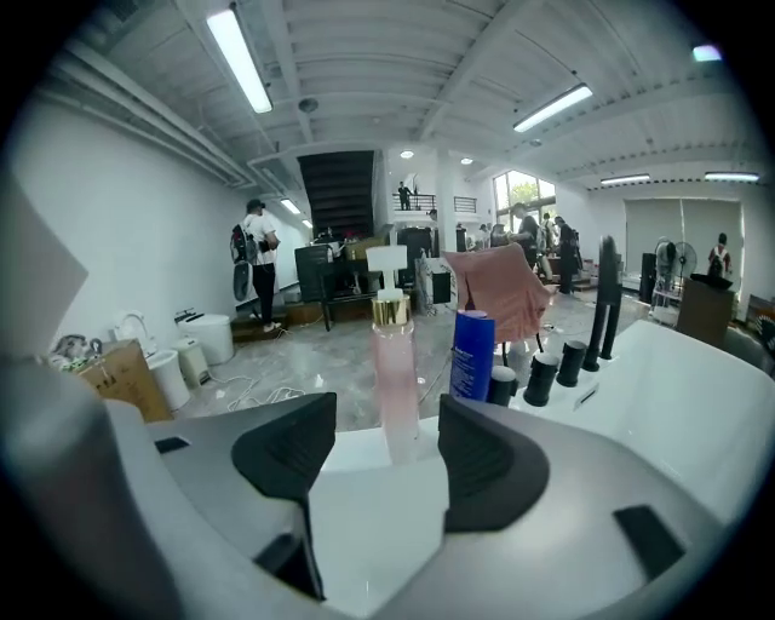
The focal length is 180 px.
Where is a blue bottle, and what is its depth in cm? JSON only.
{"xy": [474, 355], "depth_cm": 19.1}
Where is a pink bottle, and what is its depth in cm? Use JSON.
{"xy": [397, 365], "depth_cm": 16.9}
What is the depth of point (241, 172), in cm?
214.3
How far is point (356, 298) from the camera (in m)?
2.475
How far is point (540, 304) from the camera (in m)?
1.017
